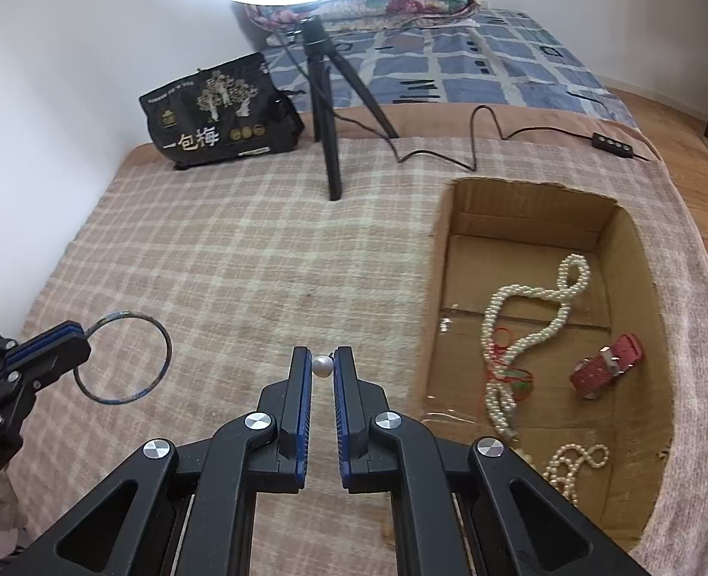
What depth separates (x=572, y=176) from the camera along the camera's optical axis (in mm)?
308

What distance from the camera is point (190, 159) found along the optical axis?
0.440m

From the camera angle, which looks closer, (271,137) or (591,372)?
(591,372)

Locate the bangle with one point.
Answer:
[125,356]

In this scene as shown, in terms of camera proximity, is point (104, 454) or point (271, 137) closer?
point (104, 454)

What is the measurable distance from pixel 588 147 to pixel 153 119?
63.8cm

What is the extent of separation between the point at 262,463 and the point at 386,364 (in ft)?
0.592

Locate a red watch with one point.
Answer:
(607, 363)

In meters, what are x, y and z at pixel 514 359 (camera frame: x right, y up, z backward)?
(0.118, -0.053, -0.218)

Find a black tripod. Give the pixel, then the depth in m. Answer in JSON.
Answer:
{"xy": [325, 129], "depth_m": 0.322}

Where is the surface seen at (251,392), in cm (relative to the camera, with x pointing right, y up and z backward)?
(-8.0, -8.4, -24.5)

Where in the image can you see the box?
(442,291)

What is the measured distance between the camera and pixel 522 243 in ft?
0.879

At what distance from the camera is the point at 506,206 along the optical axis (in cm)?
25.0

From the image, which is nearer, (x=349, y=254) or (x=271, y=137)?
(x=349, y=254)

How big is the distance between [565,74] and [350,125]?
533 mm

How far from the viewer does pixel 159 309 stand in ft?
1.014

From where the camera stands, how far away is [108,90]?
436mm

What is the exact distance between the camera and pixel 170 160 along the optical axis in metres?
0.494

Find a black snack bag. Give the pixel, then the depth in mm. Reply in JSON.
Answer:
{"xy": [218, 122], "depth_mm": 392}

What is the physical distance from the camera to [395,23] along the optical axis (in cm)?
75.8

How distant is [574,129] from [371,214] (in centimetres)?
33.9

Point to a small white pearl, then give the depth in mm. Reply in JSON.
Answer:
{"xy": [323, 365], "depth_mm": 131}
